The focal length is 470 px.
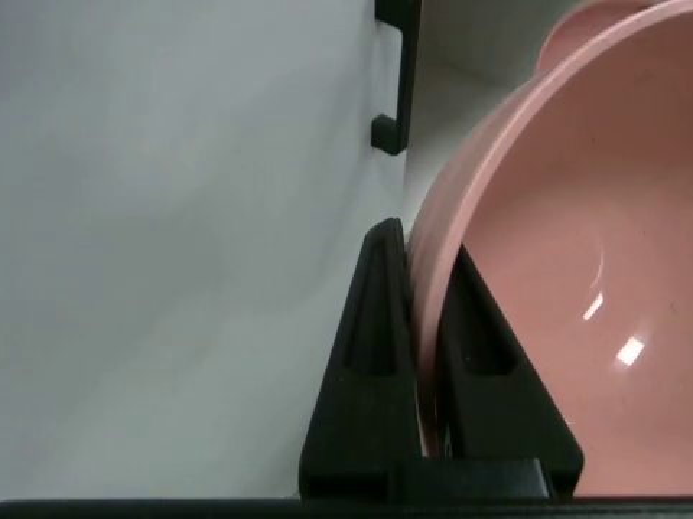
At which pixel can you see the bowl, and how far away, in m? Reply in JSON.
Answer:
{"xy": [640, 289], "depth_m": 0.153}

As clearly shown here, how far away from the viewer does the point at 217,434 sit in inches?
13.85

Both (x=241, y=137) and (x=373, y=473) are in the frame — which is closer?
(x=373, y=473)

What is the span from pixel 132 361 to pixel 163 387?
37 millimetres

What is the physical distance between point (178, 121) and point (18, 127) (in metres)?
0.06

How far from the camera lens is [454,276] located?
9.4 centimetres

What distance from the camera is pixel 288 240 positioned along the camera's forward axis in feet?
0.97

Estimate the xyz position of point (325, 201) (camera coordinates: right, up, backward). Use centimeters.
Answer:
(-1.3, 3.8, -30.7)

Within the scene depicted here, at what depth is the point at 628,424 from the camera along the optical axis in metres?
0.15

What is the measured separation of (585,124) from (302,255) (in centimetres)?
21.8

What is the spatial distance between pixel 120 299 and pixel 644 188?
21.5cm

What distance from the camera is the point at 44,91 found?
155 millimetres

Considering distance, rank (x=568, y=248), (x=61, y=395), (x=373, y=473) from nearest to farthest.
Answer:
(x=373, y=473) < (x=568, y=248) < (x=61, y=395)

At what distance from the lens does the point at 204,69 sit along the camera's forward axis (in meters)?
0.19

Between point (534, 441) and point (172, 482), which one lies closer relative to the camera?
point (534, 441)

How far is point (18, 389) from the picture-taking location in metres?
0.20

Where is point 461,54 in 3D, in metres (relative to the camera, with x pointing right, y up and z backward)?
(0.169, 0.302, -0.685)

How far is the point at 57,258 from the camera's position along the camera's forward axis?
187 mm
